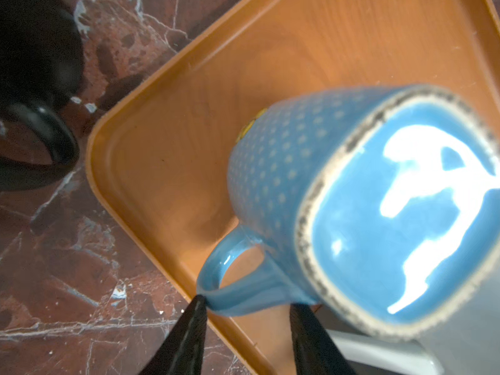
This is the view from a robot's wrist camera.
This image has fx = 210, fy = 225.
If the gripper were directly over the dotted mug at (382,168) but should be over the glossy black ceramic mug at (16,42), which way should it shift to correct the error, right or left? Left.
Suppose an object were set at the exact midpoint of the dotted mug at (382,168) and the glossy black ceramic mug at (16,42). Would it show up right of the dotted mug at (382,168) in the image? No.
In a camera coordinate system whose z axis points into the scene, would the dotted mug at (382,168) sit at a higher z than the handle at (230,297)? No.
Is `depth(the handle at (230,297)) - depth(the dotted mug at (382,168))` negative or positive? Positive.
